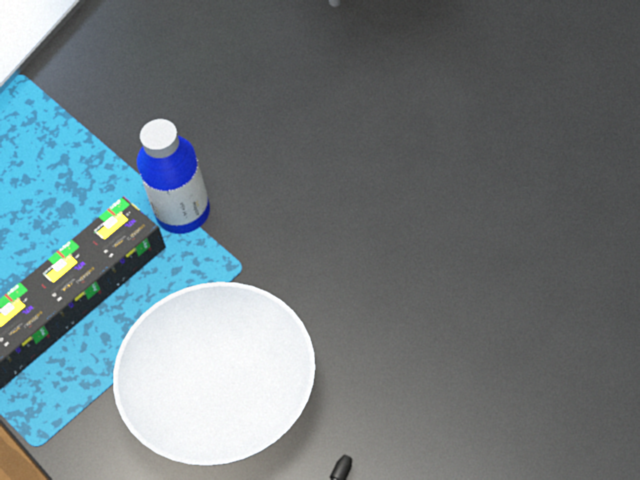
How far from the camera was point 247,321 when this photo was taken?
1249 millimetres

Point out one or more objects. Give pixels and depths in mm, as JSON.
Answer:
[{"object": "bottle", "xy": [172, 178], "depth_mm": 1254}]

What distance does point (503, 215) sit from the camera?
1305 millimetres

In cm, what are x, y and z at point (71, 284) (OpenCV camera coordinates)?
(-21.0, 3.8, 126.5)

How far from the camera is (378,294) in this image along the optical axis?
127.5 centimetres

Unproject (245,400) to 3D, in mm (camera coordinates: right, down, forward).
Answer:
(-61, 132, 1230)

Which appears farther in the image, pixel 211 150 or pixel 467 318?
pixel 211 150

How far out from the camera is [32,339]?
1248 mm

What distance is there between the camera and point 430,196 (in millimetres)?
1322

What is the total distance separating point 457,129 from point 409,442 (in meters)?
0.309

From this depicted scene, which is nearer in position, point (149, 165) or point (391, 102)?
point (149, 165)

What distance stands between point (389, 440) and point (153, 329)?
0.214 meters

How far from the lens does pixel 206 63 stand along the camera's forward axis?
142.4cm

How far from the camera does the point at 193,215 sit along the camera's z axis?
51.44 inches

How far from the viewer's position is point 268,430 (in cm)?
120.3

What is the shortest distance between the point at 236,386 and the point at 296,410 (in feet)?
0.244

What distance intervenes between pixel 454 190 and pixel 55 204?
0.359 m
